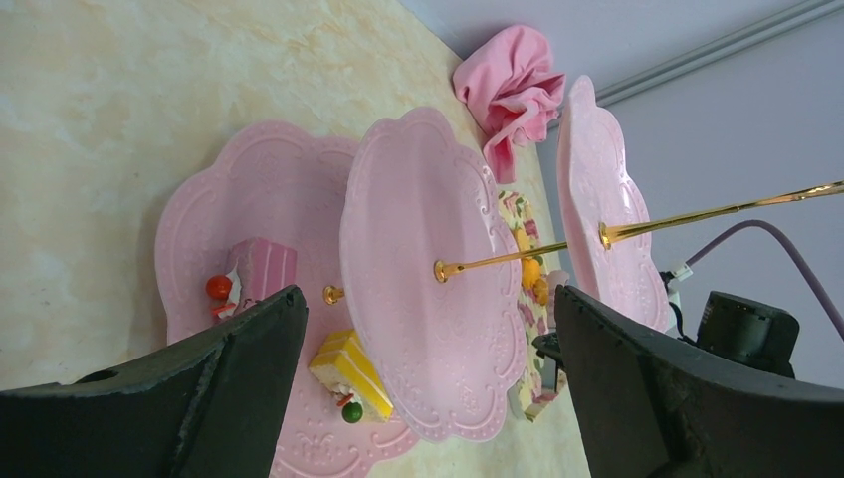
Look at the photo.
Moving straight along its axis, the tool tip reaches the level of the pink cake slice near 262,259 after 2.9 inches.
To line the gripper up with the yellow cake slice near 341,367, it needs to move 2.3 inches to the left.
With respect to the gripper tips, the lateral displacement of the pink three-tier cake stand near 379,206 is 1.1 inches to the left.
The horizontal offset in the image from the tool tip to the pink cake slice near 262,259 is 3.9 inches to the left.
The z-distance from the camera to the pink three-tier cake stand near 379,206 is 9.1 inches.
